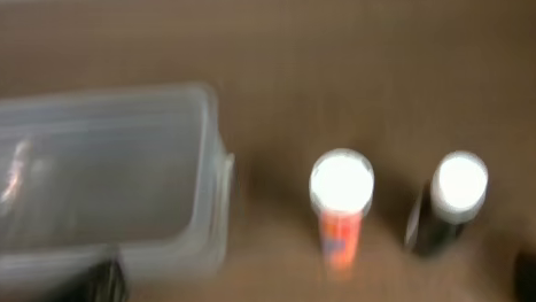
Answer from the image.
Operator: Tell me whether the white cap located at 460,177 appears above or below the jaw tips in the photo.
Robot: Above.
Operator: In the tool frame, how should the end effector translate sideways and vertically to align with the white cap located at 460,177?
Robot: 94 mm right / 45 mm down.
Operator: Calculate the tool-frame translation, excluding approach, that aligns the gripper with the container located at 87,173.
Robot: 221 mm left / 118 mm down.
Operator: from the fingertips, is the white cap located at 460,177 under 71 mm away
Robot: No.
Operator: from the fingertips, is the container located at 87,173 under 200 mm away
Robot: No.
